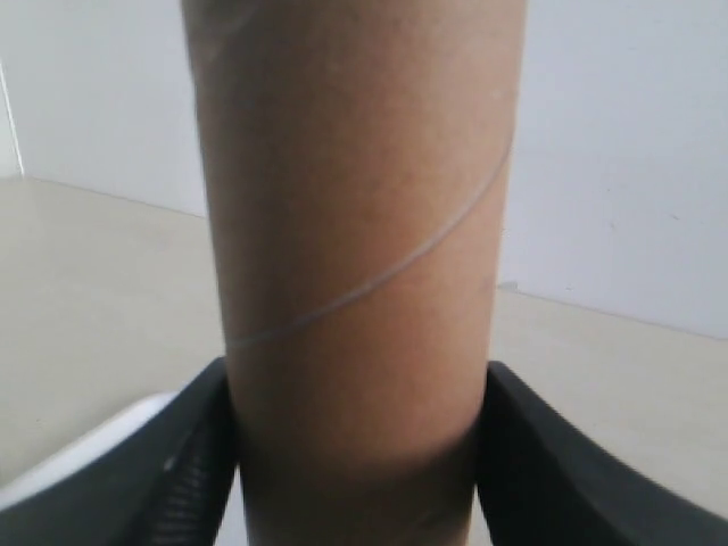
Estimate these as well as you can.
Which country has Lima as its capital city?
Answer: Peru
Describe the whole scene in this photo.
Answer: A tall, brownish-orange object fills the middle of the view, between two black gripper fingers. Behind it is a plain beige surface with a pale wall beyond, and part of a white object shows at the lower left.
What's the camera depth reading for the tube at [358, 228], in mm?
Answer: 78 mm.
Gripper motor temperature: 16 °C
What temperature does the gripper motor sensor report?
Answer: 16 °C
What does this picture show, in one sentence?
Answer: It shows a close-up of a brownish-orange object between the black fingers of a gripper, above a beige surface.
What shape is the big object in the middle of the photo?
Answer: It is roughly cylindrical, looking narrower towards the bottom.
